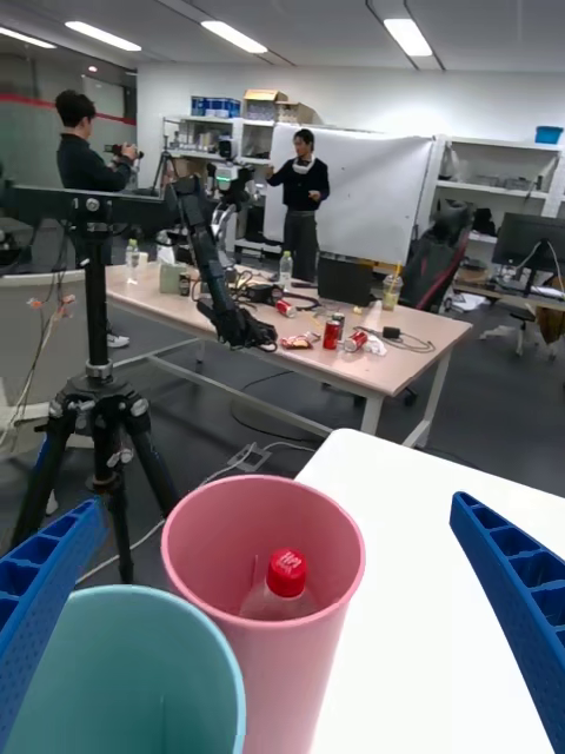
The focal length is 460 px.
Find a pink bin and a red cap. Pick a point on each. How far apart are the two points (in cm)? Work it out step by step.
Pink bin: at (212, 548), depth ≈ 44.3 cm
Red cap: at (285, 571), depth ≈ 35.6 cm
Offset across the image ≈ 7.0 cm
Depth offset = 44.3 − 35.6 = 8.7 cm
Straight-line distance = √(offset across the image² + depth offset²) = √(7.0² + 8.7²) = 11.2 cm
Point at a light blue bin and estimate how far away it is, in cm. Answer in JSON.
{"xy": [106, 668], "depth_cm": 32.3}
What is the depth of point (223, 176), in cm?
464.8
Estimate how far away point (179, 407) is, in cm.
272.9
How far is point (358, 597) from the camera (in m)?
0.60
